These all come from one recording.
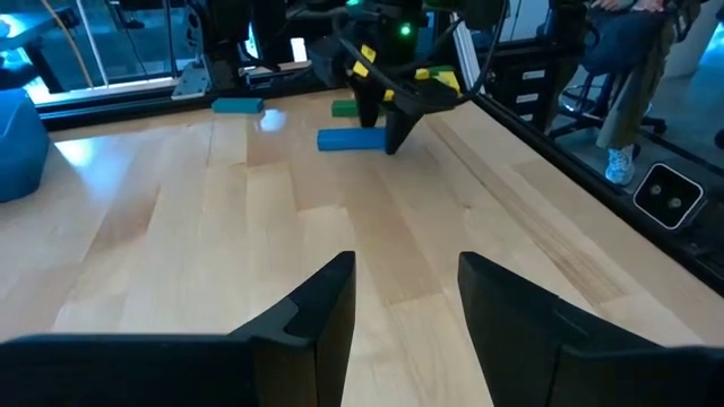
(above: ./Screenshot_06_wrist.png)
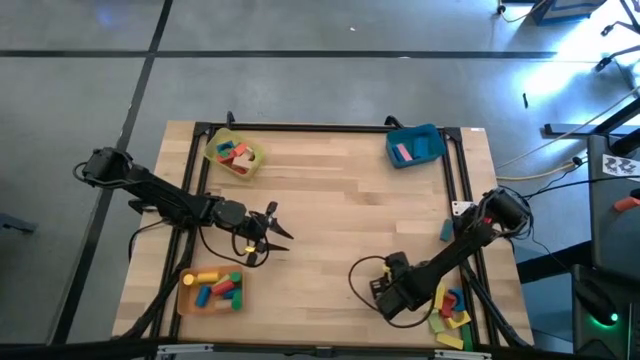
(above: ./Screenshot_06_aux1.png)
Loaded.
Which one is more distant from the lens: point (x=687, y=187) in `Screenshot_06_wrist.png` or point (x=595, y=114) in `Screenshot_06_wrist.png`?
point (x=595, y=114) in `Screenshot_06_wrist.png`
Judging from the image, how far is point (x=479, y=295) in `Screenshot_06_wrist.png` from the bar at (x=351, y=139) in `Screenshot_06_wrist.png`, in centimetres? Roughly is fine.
37
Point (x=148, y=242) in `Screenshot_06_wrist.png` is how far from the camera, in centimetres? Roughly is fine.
33
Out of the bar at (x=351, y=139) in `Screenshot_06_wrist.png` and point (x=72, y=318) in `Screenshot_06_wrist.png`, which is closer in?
point (x=72, y=318) in `Screenshot_06_wrist.png`
